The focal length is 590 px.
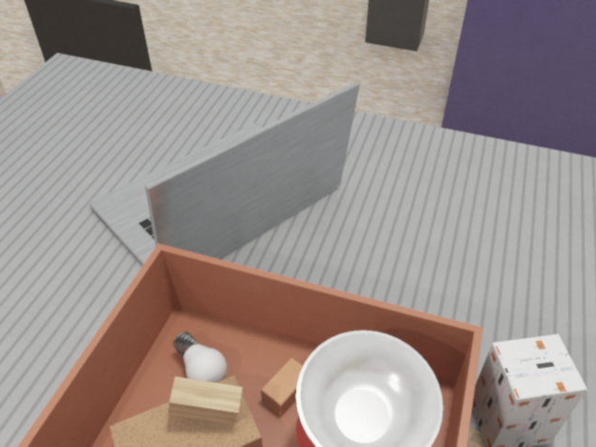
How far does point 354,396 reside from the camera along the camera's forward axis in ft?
2.066

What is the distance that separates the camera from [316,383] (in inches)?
24.35

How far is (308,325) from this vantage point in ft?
2.442

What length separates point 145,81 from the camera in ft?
4.029

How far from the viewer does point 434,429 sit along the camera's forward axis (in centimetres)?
56.6

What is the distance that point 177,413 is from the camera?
63.6 centimetres

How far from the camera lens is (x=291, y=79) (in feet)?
9.287

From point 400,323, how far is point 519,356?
0.133 meters

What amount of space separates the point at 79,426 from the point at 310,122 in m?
0.465

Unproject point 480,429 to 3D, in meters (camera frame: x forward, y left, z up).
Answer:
(0.691, -0.216, -0.243)

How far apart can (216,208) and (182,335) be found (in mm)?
170

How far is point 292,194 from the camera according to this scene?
90.3 centimetres

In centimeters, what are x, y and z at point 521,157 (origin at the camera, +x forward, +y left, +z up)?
(105.5, -40.2, 11.9)

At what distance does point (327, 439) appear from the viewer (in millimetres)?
591

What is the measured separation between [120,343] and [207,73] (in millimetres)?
2351

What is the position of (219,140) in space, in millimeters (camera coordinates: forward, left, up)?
(1071, 141, 149)

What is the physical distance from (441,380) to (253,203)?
1.142ft
